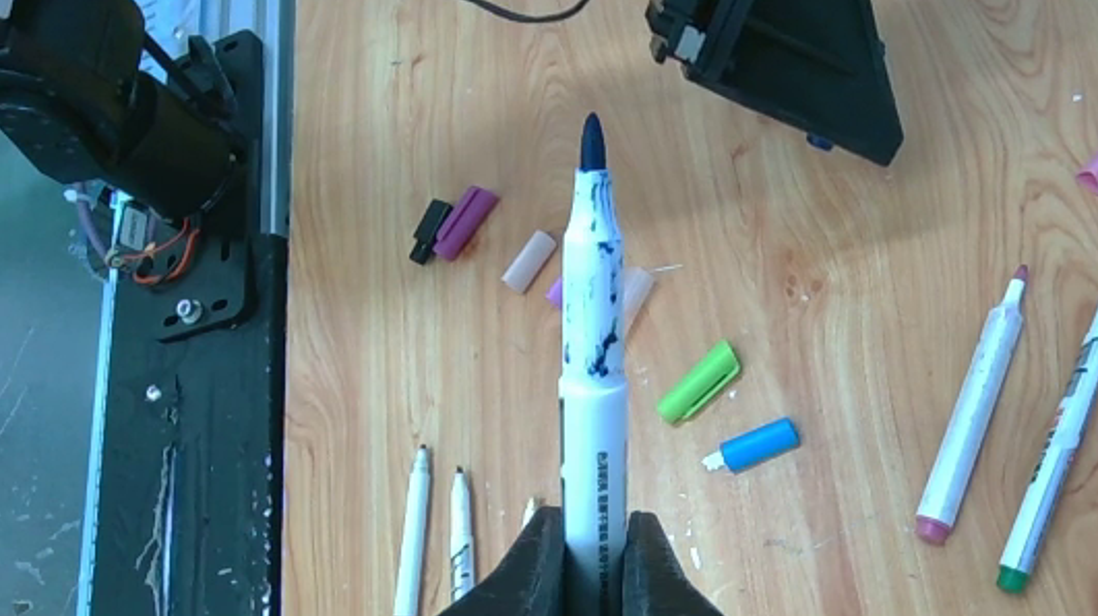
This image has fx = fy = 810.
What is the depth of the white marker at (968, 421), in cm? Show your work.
Real size ≈ 11.3 cm
Edges: (927, 539), (1024, 264)
Size in the image = √((1024 − 927)² + (539 − 264)²) = 292 px
Depth = focal length × real size / size in the image = 810 × 11.3 / 292 = 31.3 cm
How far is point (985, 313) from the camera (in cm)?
31.5
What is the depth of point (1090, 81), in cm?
32.3
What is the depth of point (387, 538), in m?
0.38
